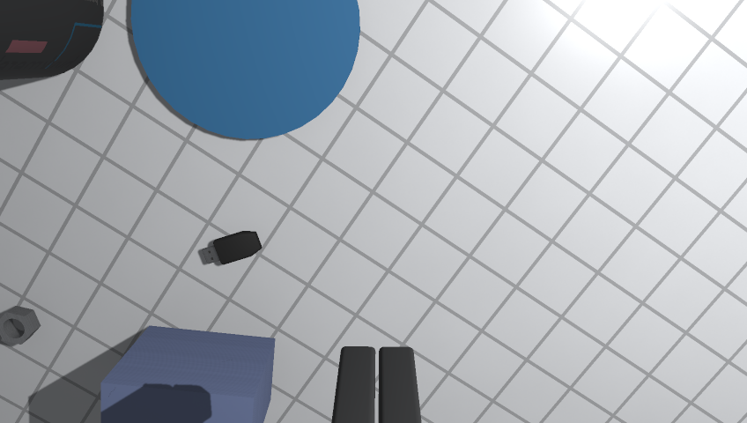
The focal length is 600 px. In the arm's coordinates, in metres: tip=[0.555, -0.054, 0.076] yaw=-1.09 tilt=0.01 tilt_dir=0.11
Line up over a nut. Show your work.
Nut: at (14, 332)
Spot straight below the gripper: (376, 233)
Offset right in the image ≈ -0.184 m
Offset up in the image ≈ -0.054 m
Image right, in the arm's axes = (cos(yaw), sin(yaw)) = (cos(-1.09), sin(-1.09)) = (0.462, -0.887)
Image up, in the arm's axes = (-sin(yaw), cos(yaw)) = (0.887, 0.462)
Move = offset right × image right + offset up × image up = -0.184 × (0.462, -0.887) + (-0.054) × (0.887, 0.462) = (-0.133, 0.138) m
Target = tip + move = (0.555, -0.054) + (-0.133, 0.138) = (0.422, 0.084) m
Length of the move = √((-0.133)² + 0.138²) = 0.192 m
Lined up to begin with (within 0.02 m)? 0.192 ≥ 0.02, so no
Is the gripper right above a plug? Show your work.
Plug: at (232, 248)
Spot straight below the gripper: (376, 233)
Offset right in the image ≈ -0.070 m
Offset up in the image ≈ -0.006 m
Image right, in the arm's axes = (cos(yaw), sin(yaw)) = (cos(-1.09), sin(-1.09)) = (0.462, -0.887)
Image up, in the arm's axes = (-sin(yaw), cos(yaw)) = (0.887, 0.462)
Move = offset right × image right + offset up × image up = -0.070 × (0.462, -0.887) + (-0.006) × (0.887, 0.462) = (-0.038, 0.059) m
Target = tip + move = (0.555, -0.054) + (-0.038, 0.059) = (0.517, 0.005) m
Length of the move = √((-0.038)² + 0.059²) = 0.070 m
Lined up (within 0.02 m)? 0.070 ≥ 0.02, so no
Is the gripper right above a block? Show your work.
Block: at (190, 379)
Spot straight below the gripper: (376, 233)
Offset right in the image ≈ -0.081 m
Offset up in the image ≈ -0.055 m
Image right, in the arm's axes = (cos(yaw), sin(yaw)) = (cos(-1.09), sin(-1.09)) = (0.462, -0.887)
Image up, in the arm's axes = (-sin(yaw), cos(yaw)) = (0.887, 0.462)
Move = offset right × image right + offset up × image up = -0.081 × (0.462, -0.887) + (-0.055) × (0.887, 0.462) = (-0.086, 0.046) m
Target = tip + move = (0.555, -0.054) + (-0.086, 0.046) = (0.469, -0.008) m
Length of the move = √((-0.086)² + 0.046²) = 0.098 m
Lined up (within 0.02 m)? 0.098 ≥ 0.02, so no
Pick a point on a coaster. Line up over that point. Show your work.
Coaster: at (247, 59)
Spot straight below the gripper: (376, 233)
Offset right in the image ≈ -0.059 m
Offset up in the image ≈ 0.083 m
Image right, in the arm's axes = (cos(yaw), sin(yaw)) = (cos(-1.09), sin(-1.09)) = (0.462, -0.887)
Image up, in the arm's axes = (-sin(yaw), cos(yaw)) = (0.887, 0.462)
Move = offset right × image right + offset up × image up = -0.059 × (0.462, -0.887) + 0.083 × (0.887, 0.462) = (0.046, 0.091) m
Target = tip + move = (0.555, -0.054) + (0.046, 0.091) = (0.601, 0.037) m
Length of the move = √(0.046² + 0.091²) = 0.102 m
Lined up to begin with (within 0.02 m)? 0.102 ≥ 0.02, so no
